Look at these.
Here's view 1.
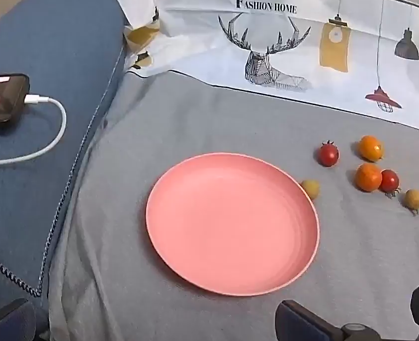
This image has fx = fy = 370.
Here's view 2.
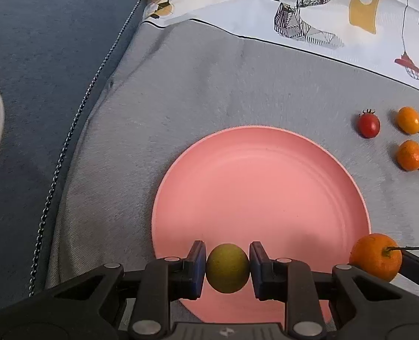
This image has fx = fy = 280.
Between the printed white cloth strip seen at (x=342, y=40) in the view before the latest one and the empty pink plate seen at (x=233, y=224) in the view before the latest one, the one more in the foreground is the empty pink plate.
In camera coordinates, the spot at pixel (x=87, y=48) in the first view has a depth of 19.0 inches.
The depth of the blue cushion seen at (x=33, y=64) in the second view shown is 7.0 inches.
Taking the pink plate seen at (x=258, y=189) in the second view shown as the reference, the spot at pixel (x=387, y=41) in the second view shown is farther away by 6.2 inches.
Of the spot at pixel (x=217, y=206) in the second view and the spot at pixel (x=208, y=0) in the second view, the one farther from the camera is the spot at pixel (x=208, y=0) in the second view.
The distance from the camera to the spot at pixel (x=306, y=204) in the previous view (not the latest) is 17.3 inches.
